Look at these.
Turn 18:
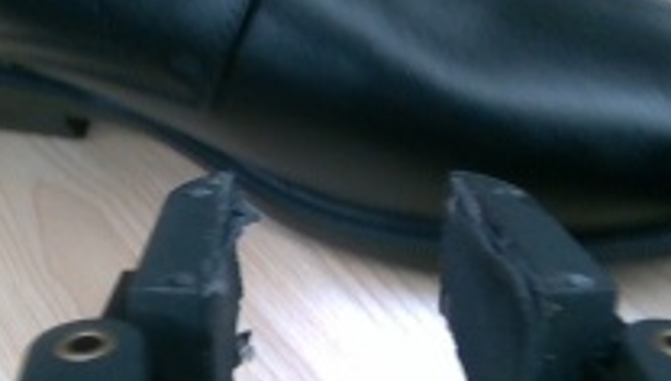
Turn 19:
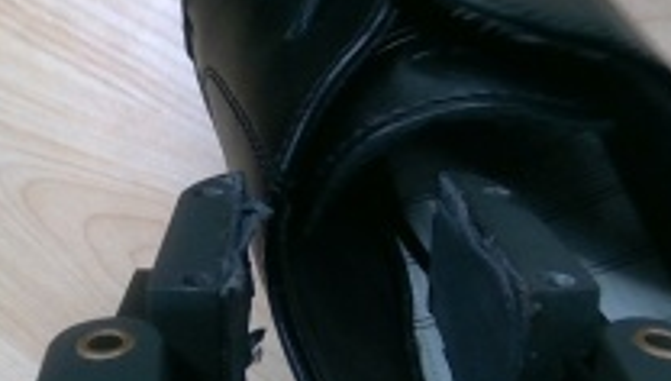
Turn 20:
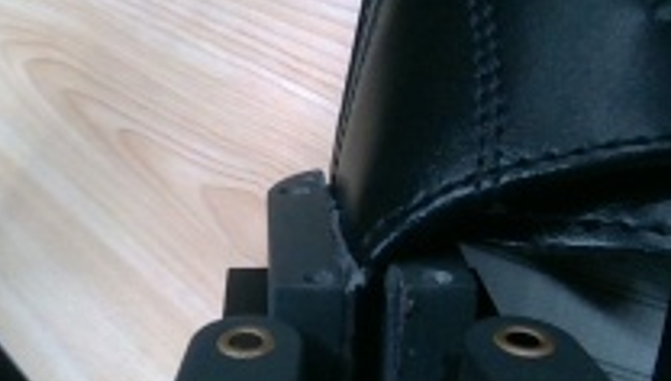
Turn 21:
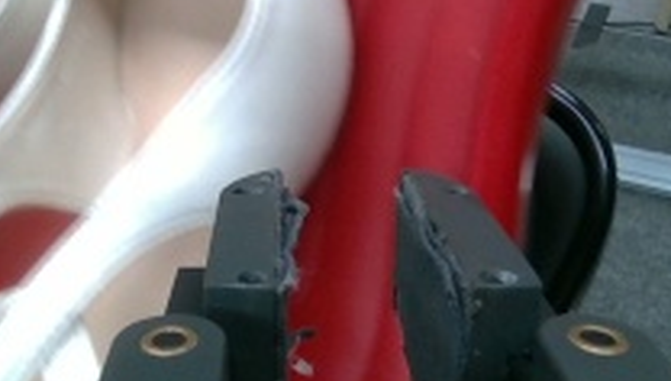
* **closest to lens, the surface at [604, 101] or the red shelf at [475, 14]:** the red shelf at [475, 14]
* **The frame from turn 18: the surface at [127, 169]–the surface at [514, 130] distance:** 12.4 cm
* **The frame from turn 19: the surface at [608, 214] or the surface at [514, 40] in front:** the surface at [514, 40]
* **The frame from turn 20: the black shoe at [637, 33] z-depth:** 8.5 cm
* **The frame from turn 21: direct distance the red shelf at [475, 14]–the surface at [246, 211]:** 10.6 cm
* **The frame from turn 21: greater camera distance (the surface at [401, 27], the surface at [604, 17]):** the surface at [604, 17]
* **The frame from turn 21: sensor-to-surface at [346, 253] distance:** 18.7 cm
